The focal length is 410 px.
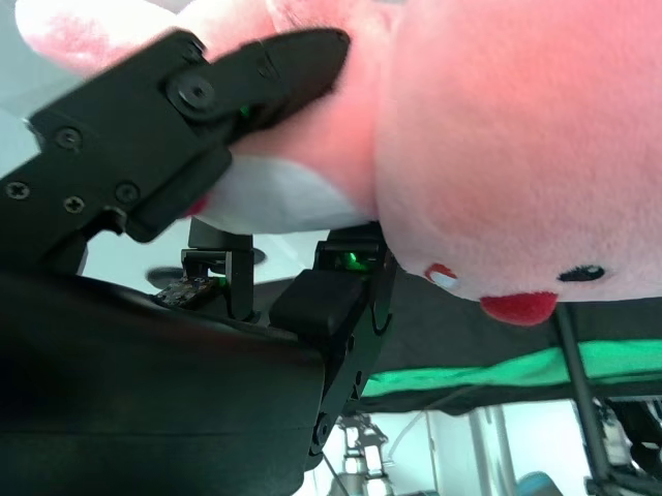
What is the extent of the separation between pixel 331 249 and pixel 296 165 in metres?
0.05

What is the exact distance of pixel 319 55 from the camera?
0.08 metres

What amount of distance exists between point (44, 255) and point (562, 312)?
1.964ft

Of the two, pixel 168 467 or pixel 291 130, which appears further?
pixel 291 130

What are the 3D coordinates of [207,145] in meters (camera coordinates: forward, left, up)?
(0.074, 0.023, 0.019)

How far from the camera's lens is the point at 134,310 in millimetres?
61

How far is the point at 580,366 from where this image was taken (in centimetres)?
51.6

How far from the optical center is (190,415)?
0.06 meters

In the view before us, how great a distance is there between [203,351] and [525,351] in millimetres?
573

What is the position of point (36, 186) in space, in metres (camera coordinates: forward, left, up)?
(0.060, 0.044, 0.010)

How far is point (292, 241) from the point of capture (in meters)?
0.37

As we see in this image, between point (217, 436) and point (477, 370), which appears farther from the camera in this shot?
point (477, 370)

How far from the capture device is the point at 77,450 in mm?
53

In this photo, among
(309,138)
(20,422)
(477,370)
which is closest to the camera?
(20,422)

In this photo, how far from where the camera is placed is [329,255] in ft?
0.43

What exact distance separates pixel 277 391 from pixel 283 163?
4.6cm

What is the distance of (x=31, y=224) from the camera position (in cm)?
6.0

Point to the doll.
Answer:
(517, 134)
